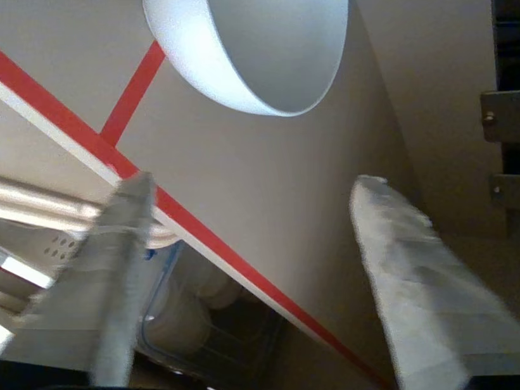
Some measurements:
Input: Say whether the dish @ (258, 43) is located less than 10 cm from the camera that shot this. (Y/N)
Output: N.
